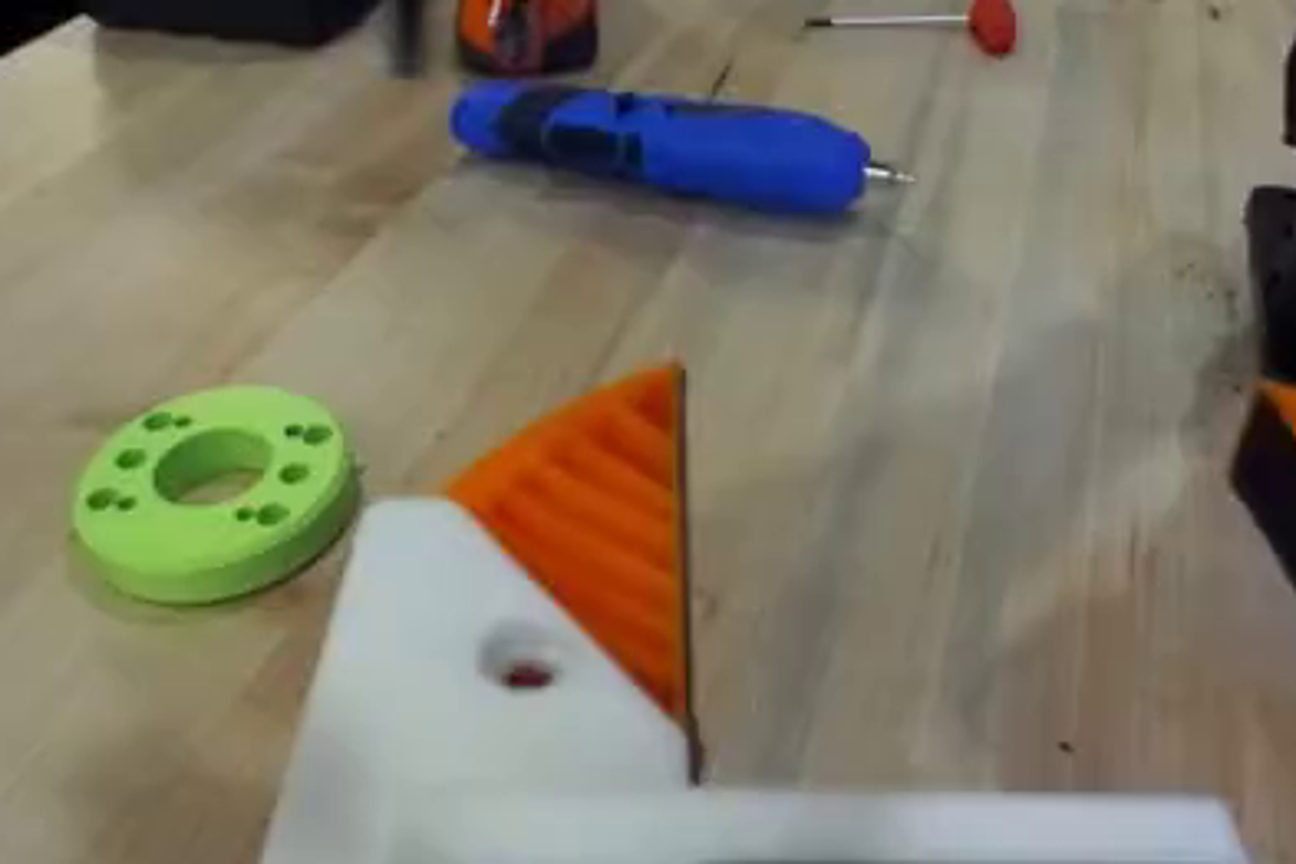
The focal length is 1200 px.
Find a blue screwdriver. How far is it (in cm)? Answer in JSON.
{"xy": [770, 159], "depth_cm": 53.6}
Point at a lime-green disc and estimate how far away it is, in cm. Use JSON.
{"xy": [183, 549], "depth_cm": 36.8}
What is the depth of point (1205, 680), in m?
0.35
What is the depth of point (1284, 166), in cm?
60.0
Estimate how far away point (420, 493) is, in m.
0.42
